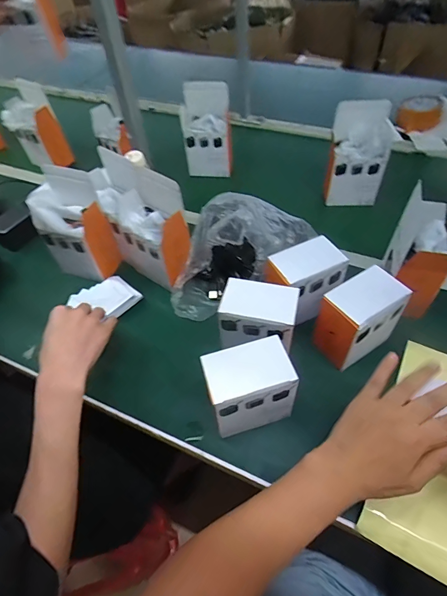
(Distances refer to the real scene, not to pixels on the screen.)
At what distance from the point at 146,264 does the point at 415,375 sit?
1.411 feet

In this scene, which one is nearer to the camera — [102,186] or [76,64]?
[102,186]

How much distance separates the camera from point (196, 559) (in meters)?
0.296

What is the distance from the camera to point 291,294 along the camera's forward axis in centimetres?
46.5

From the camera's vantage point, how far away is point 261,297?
0.462 meters

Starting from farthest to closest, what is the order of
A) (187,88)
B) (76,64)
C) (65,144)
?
1. (76,64)
2. (65,144)
3. (187,88)

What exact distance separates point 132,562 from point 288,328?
718mm

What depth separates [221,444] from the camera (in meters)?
0.457

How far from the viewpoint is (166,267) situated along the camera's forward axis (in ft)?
1.869

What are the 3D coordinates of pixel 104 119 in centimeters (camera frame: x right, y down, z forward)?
(-26.3, -39.5, 78.4)

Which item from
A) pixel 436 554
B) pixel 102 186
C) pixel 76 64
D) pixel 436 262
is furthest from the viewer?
pixel 76 64

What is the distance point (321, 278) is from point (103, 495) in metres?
0.566

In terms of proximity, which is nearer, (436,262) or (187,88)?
(436,262)

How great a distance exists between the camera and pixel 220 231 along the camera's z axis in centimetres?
53.6

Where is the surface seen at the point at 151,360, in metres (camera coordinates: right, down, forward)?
(-0.112, 0.097, 0.547)

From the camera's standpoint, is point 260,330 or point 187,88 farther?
point 187,88

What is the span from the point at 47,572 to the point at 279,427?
0.292 metres

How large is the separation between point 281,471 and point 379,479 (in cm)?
13.2

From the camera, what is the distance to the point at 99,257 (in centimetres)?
60.2

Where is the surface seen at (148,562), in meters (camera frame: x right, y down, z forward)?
(-0.182, 0.642, 0.860)

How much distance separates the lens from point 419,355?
0.527m

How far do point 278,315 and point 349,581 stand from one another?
39.4cm

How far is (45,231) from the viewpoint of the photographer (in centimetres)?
57.8
